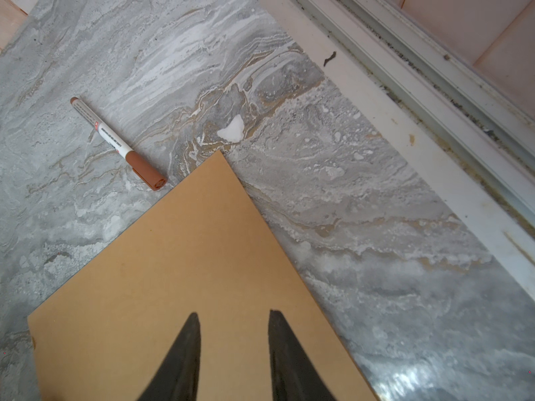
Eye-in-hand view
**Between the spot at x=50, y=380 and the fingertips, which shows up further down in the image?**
the spot at x=50, y=380

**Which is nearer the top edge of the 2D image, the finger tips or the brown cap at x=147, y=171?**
the brown cap at x=147, y=171

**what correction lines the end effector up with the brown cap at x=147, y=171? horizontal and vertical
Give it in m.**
left: 0.074 m, up: 0.024 m

